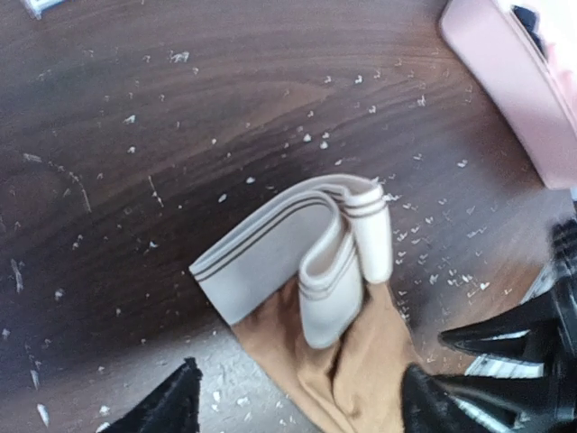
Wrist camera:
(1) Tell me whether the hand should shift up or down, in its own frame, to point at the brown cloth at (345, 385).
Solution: down
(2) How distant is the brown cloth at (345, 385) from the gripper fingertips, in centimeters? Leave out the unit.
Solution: 7.4
